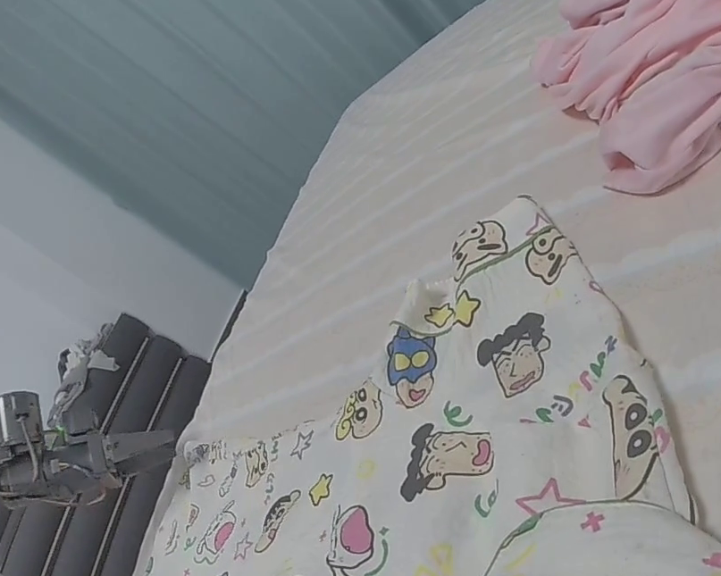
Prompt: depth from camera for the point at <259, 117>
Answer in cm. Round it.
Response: 178 cm, roughly.

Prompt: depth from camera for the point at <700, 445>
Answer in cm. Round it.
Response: 14 cm, roughly.

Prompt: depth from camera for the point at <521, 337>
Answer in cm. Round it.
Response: 25 cm, roughly.

